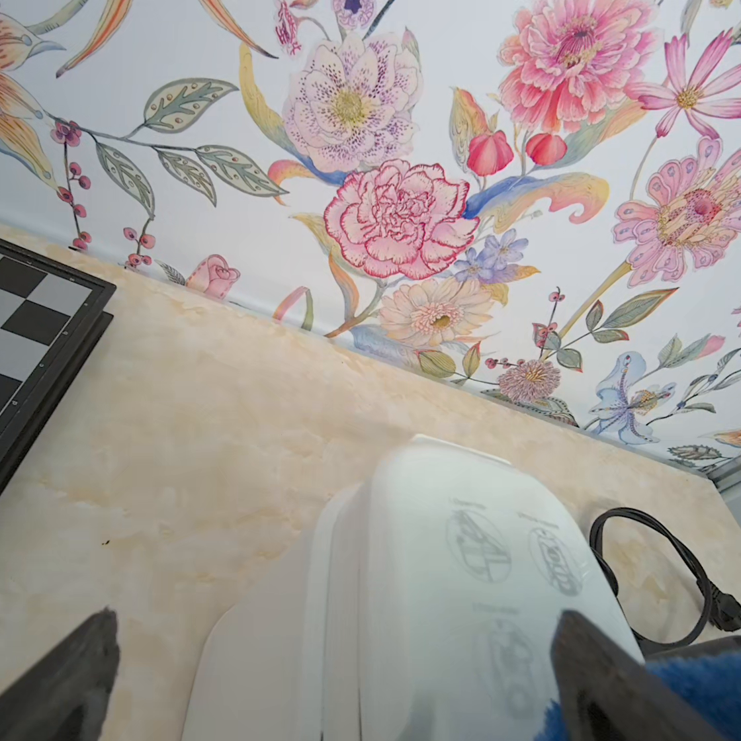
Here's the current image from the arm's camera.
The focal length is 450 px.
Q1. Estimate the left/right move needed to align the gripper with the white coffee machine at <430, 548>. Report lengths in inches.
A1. Right 1.1 in

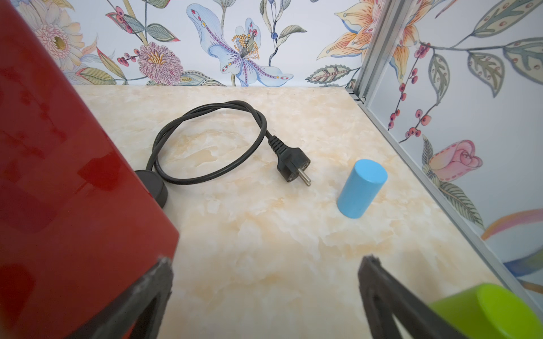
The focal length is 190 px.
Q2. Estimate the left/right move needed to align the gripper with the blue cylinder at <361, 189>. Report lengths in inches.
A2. Right 3.6 in

